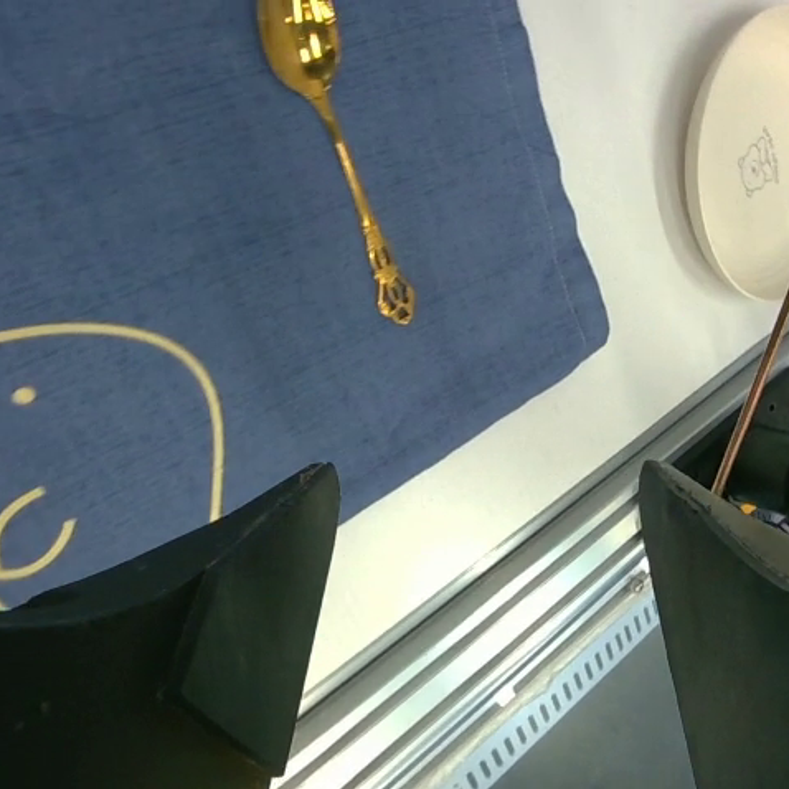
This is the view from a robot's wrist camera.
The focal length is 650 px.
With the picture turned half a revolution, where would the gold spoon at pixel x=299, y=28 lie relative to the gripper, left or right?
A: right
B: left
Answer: A
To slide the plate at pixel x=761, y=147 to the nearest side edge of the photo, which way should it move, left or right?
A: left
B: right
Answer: B
